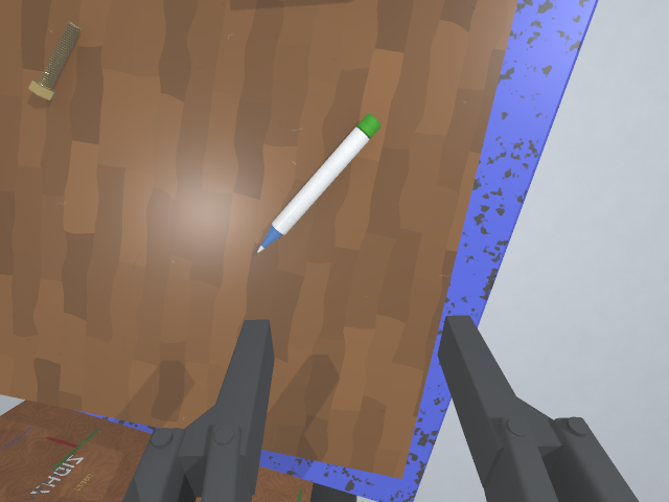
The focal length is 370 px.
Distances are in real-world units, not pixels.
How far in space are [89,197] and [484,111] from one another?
209 millimetres

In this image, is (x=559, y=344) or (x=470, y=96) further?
(x=559, y=344)

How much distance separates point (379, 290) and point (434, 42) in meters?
0.124

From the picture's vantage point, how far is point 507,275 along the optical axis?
3.689 feet

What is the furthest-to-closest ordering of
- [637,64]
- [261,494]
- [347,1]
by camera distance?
[637,64] > [261,494] > [347,1]

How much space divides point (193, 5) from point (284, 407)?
0.215 m

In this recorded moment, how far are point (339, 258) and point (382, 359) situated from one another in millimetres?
61

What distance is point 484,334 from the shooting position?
115.9 centimetres

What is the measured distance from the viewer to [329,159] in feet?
0.585

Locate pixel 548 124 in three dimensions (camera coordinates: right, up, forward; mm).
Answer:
(103, 61, 177)

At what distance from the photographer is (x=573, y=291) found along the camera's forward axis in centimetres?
111.9

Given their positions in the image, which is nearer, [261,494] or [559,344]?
[261,494]

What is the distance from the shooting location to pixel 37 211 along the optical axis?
0.201 meters

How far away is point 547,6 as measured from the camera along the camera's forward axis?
169mm

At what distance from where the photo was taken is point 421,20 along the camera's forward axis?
0.172m

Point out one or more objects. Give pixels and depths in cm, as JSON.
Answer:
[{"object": "pen", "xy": [322, 179], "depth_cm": 17.9}, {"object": "bolt", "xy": [55, 63], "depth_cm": 18.1}]

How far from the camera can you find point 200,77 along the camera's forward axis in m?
0.183

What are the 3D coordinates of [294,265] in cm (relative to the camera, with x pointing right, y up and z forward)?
(-2.1, -0.8, 19.6)
